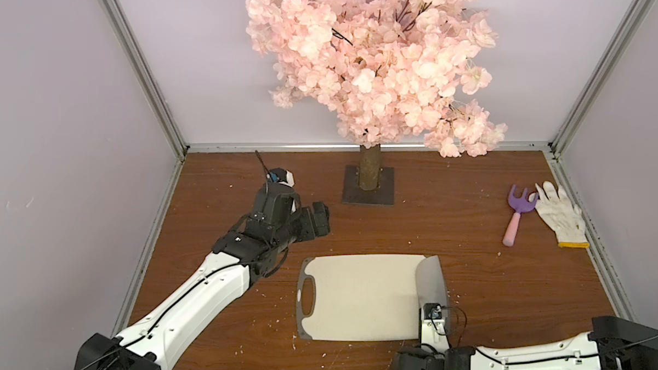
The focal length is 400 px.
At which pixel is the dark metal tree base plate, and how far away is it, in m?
(352, 192), 1.125 m
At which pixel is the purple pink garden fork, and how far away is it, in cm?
(522, 204), 107.5 cm
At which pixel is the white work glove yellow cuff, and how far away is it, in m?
(567, 221), 1.054 m
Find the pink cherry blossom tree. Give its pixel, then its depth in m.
(396, 55), 0.659 m
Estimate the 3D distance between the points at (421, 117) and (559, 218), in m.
0.574
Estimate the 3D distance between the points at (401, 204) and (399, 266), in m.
0.196
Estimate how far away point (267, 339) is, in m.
0.874
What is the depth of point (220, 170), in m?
1.202
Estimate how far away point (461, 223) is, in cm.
105.7
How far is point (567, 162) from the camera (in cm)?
124.2
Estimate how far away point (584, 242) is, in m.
1.006
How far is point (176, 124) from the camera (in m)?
1.218
